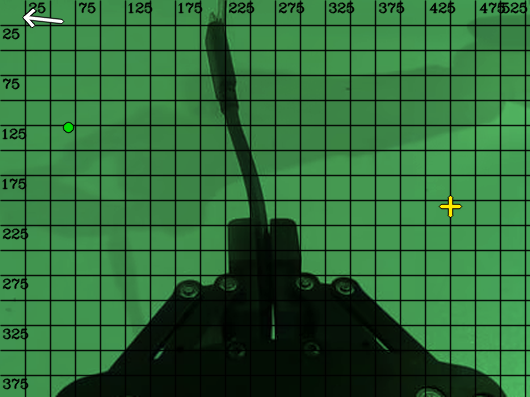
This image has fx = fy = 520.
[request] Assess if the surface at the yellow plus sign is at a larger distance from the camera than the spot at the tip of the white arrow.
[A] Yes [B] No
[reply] B
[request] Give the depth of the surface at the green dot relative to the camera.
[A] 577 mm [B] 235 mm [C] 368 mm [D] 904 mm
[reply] C
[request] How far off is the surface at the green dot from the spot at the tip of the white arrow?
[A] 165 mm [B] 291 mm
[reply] A
